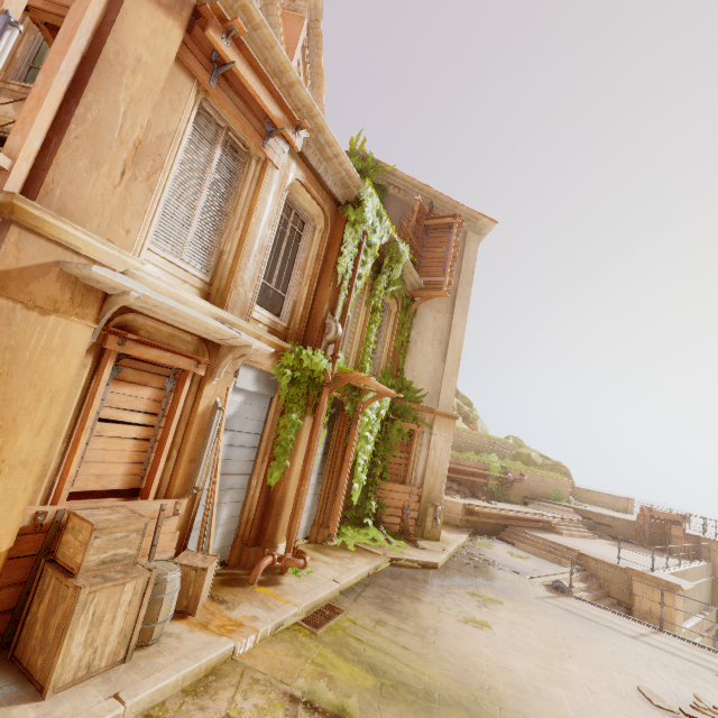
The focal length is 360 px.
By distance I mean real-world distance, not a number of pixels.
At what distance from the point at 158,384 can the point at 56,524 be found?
2055 millimetres

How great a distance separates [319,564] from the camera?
8.21 meters

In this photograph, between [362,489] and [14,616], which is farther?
[362,489]

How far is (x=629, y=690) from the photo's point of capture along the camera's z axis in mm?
6117

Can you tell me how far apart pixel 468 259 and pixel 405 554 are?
1137cm

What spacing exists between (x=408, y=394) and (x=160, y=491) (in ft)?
30.2

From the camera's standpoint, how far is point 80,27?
3.93 meters

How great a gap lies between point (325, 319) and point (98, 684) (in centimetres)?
667

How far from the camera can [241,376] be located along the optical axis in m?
6.89

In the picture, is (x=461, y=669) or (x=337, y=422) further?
(x=337, y=422)

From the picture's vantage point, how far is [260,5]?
28.8 feet

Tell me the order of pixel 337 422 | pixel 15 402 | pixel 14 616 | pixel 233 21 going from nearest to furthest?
pixel 15 402 → pixel 14 616 → pixel 233 21 → pixel 337 422

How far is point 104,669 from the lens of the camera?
3906 millimetres

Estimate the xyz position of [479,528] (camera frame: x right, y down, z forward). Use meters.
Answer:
(5.47, 7.71, 16.28)

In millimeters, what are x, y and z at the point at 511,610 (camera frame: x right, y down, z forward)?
(3556, 5892, 8398)

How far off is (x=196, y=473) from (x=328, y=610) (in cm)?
347

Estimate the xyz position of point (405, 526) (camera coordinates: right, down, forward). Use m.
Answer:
(1.58, 5.70, 12.20)

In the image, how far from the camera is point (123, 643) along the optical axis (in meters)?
4.08

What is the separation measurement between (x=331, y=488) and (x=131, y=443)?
6.02 metres

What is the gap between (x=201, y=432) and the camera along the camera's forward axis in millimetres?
6008

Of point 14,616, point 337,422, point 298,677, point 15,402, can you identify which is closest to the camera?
point 15,402

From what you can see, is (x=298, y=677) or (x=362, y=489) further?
(x=362, y=489)

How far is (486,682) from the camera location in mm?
5473
